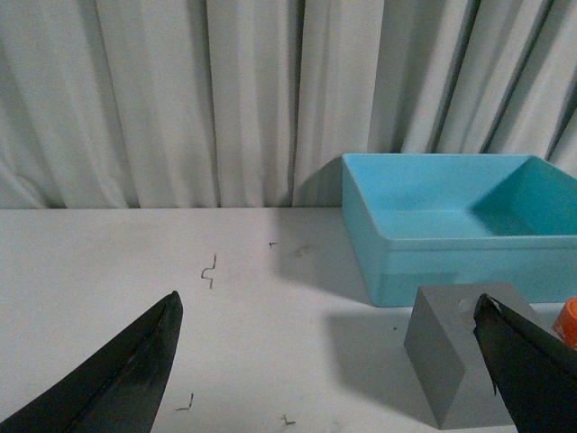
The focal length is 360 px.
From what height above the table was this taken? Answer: It's 305 millimetres up.
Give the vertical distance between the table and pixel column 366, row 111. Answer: It's 168 millimetres up.
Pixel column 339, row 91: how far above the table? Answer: Its height is 198 millimetres.
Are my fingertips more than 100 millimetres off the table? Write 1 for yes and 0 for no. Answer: 1
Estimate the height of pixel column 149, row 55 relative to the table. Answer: It's 242 millimetres up.
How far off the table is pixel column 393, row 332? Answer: It's 0 millimetres up.
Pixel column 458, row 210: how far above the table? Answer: Its height is 0 millimetres.
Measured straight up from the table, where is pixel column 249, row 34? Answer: Its height is 267 millimetres.
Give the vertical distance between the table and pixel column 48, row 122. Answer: It's 153 millimetres up.
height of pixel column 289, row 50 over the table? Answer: Its height is 248 millimetres.
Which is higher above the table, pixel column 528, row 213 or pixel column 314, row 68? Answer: Pixel column 314, row 68 is higher.
